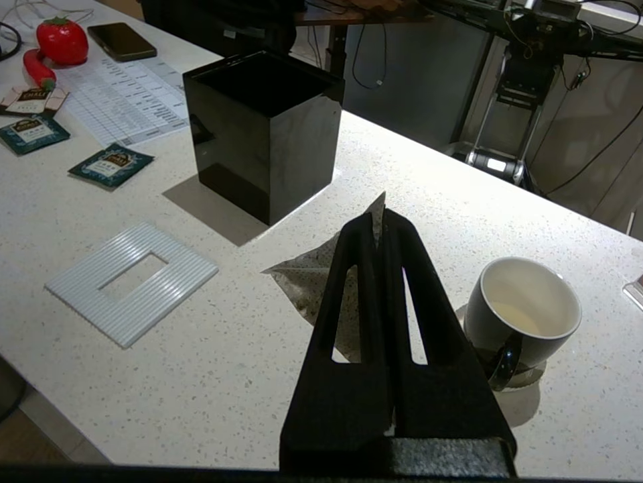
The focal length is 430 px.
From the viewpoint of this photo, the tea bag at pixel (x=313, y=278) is 13.1 centimeters away.
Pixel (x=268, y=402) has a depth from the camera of 39.2 centimeters.
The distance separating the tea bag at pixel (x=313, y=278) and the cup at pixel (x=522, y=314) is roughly 33.5 centimeters.
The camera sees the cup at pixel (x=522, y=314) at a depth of 39.9 centimeters.
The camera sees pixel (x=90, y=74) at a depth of 79.1 centimeters.
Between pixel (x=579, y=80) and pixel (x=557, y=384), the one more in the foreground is pixel (x=557, y=384).
